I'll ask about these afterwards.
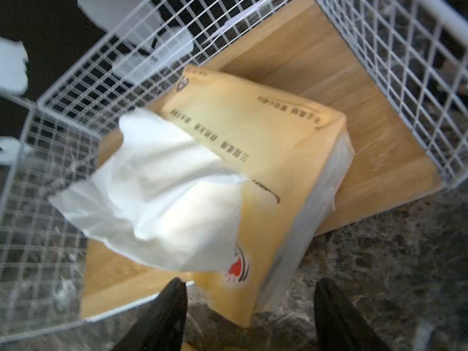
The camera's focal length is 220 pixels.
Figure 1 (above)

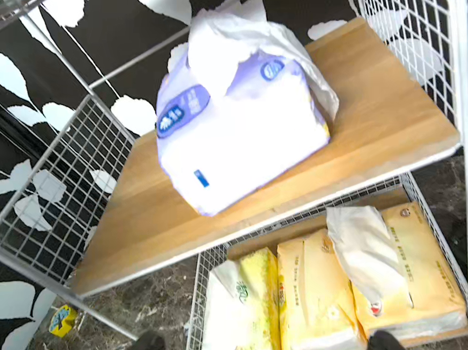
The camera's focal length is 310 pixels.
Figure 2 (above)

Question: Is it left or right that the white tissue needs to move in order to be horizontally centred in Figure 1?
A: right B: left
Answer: A

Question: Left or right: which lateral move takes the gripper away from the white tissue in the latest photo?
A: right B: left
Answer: B

